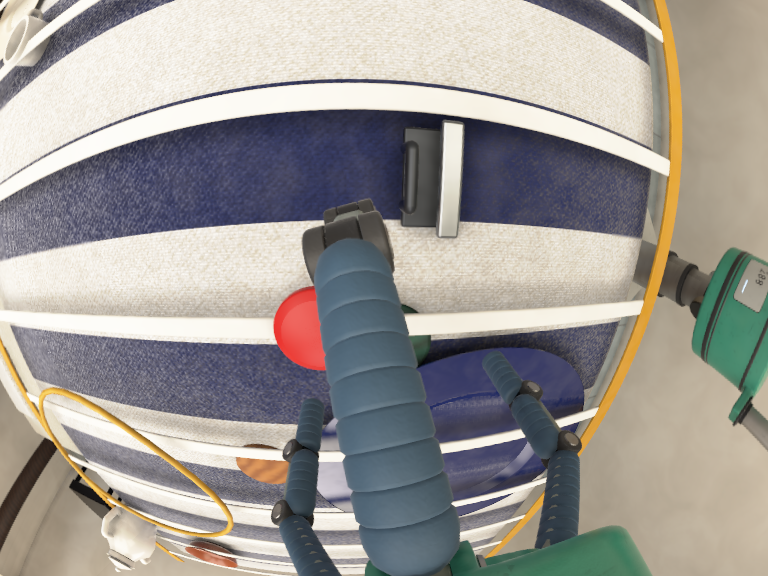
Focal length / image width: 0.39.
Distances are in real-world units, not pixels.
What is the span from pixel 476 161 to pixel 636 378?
1967mm

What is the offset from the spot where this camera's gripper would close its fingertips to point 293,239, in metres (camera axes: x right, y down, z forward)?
(-0.096, -0.081, 0.119)

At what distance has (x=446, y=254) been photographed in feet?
1.03

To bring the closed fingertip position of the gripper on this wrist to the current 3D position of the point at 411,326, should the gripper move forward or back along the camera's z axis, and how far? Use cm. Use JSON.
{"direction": "forward", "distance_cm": 11.6}

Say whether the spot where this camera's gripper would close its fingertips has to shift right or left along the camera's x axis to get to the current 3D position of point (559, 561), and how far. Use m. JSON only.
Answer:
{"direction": "right", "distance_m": 0.022}

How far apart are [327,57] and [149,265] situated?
0.31 m

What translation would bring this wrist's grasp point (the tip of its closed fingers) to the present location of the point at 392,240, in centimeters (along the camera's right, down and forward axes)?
(0.5, -8.1, 13.0)

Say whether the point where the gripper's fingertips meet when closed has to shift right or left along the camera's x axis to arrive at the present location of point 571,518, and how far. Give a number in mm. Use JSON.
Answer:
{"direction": "right", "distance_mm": 64}

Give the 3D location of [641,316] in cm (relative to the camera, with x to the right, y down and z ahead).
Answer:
(39.2, 4.3, 33.1)

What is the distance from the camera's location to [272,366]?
13.68 inches

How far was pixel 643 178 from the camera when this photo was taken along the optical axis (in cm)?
30.0

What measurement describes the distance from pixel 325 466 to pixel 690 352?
1811 millimetres

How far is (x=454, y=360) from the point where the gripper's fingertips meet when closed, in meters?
0.19

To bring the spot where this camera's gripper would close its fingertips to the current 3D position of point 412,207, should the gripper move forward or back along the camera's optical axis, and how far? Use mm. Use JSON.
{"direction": "forward", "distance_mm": 76}

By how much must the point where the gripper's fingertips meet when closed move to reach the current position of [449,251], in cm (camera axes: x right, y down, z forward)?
(6.7, -7.1, 14.1)

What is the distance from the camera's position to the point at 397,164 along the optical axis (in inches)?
10.80

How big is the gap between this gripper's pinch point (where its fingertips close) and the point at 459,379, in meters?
0.22

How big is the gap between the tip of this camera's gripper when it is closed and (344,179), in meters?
0.18

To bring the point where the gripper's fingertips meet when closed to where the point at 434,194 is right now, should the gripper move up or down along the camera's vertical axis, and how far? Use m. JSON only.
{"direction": "up", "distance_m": 0.123}

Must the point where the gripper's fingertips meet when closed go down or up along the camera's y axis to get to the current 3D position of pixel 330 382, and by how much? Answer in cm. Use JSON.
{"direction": "up", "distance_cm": 1.6}
